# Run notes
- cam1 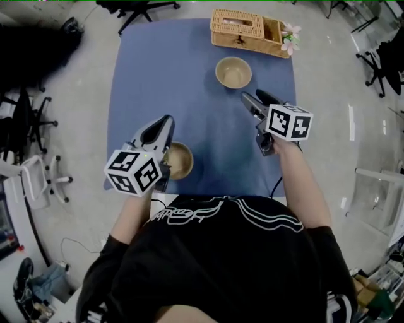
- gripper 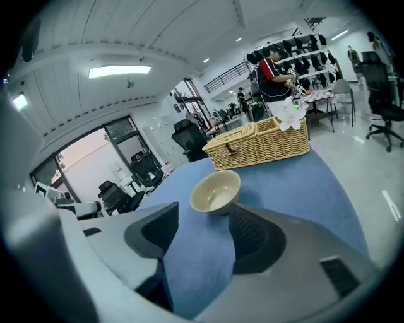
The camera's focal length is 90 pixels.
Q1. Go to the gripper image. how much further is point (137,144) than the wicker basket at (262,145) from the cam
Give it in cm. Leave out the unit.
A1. 273.5

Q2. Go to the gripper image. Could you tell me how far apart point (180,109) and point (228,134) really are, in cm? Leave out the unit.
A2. 503.7

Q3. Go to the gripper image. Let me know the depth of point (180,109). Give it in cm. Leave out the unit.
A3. 454.0

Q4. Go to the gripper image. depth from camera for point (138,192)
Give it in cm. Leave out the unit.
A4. 179.6

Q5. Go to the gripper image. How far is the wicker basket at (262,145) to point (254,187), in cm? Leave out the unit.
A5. 10.8

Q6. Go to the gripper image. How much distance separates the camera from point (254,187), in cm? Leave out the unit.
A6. 20.1

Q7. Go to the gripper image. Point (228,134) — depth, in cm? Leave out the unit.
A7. 32.3

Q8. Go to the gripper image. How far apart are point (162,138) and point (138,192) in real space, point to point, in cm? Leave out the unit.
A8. 174.9

